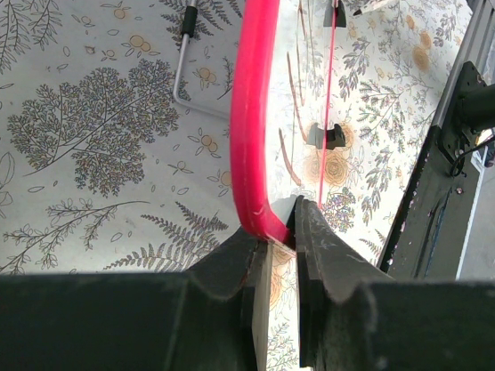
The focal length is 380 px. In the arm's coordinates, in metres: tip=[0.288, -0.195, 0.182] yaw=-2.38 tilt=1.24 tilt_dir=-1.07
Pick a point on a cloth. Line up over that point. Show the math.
Cloth: at (47, 77)
Where the gripper would land: (153, 238)
Offset right in the image ~ -0.084 m
Offset up in the image ~ 0.103 m
Image right, in the arm's axes = (cos(yaw), sin(yaw)) = (cos(-2.38), sin(-2.38)) = (-0.724, -0.690)
Image up, in the arm's axes = (-sin(yaw), cos(yaw)) = (0.690, -0.724)
Move = offset right * image right + offset up * image up = -0.084 * (-0.724, -0.690) + 0.103 * (0.690, -0.724) = (0.132, -0.017) m
Goal = tip + move = (0.288, -0.195) + (0.132, -0.017) = (0.420, -0.212) m
Distance to move = sqrt(0.132**2 + (-0.017)**2) = 0.133 m
Lined up before the move (within 0.02 m)? 0.133 >= 0.02, so no
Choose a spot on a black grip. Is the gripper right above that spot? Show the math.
Black grip: at (190, 18)
Where the gripper would land: (153, 238)
Offset right in the image ~ 0.008 m
Offset up in the image ~ 0.186 m
Image right, in the arm's axes = (cos(yaw), sin(yaw)) = (cos(-2.38), sin(-2.38)) = (-0.724, -0.690)
Image up, in the arm's axes = (-sin(yaw), cos(yaw)) = (0.690, -0.724)
Move = offset right * image right + offset up * image up = 0.008 * (-0.724, -0.690) + 0.186 * (0.690, -0.724) = (0.123, -0.140) m
Goal = tip + move = (0.288, -0.195) + (0.123, -0.140) = (0.411, -0.335) m
Distance to move = sqrt(0.123**2 + (-0.140)**2) = 0.186 m
Lined up (within 0.02 m)? 0.186 >= 0.02, so no
